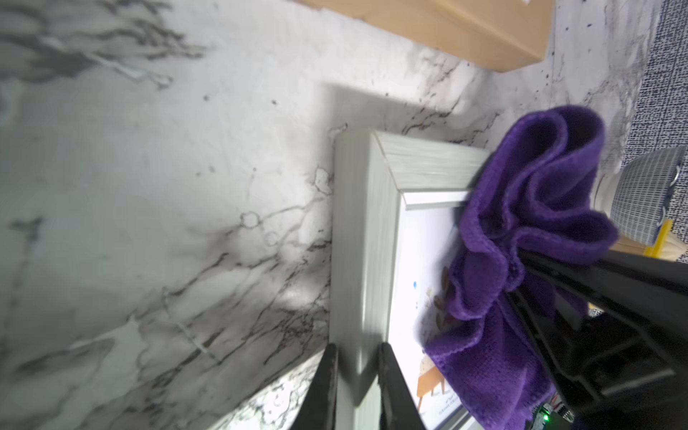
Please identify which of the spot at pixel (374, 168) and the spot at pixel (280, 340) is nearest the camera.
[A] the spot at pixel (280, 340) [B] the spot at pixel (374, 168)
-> B
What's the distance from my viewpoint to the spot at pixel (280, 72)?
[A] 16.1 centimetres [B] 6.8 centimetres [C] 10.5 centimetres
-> B
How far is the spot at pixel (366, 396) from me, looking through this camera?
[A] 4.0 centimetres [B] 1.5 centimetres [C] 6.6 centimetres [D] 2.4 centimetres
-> C
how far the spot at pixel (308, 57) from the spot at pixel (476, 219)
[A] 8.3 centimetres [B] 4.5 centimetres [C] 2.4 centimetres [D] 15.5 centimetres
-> A
